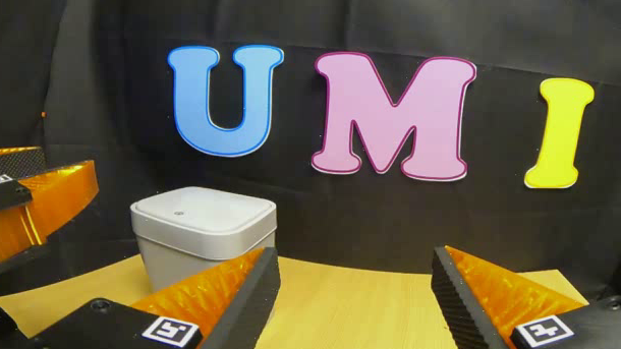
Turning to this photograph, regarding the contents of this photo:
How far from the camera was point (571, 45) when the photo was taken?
1.722ft

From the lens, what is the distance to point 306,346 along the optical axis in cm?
54.2

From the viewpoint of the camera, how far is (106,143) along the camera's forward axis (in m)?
0.82

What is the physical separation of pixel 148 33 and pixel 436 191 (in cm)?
88.8

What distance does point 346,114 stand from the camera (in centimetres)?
70.8

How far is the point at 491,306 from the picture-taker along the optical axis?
91 mm

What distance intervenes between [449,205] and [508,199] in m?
0.15

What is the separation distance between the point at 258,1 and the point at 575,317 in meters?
0.84

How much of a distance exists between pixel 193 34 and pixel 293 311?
2.593ft

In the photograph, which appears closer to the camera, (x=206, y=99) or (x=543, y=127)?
(x=543, y=127)

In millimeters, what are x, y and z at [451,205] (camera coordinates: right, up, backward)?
(329, -94, -721)

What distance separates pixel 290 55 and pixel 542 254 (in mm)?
888

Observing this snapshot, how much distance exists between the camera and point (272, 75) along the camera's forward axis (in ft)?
2.38

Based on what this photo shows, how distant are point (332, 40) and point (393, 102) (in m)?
0.21

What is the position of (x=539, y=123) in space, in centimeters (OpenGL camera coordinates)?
(51.7, 10.7, -60.1)

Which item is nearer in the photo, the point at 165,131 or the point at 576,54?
the point at 576,54

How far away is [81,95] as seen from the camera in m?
0.73

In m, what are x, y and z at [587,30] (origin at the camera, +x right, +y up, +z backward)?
(0.677, 0.360, -0.500)

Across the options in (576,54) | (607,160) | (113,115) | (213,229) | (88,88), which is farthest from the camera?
(113,115)

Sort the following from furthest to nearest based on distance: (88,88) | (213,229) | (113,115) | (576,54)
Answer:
(113,115), (88,88), (576,54), (213,229)

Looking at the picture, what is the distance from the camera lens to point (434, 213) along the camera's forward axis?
0.74 metres

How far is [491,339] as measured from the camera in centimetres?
7.4

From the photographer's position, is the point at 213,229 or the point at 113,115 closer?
the point at 213,229
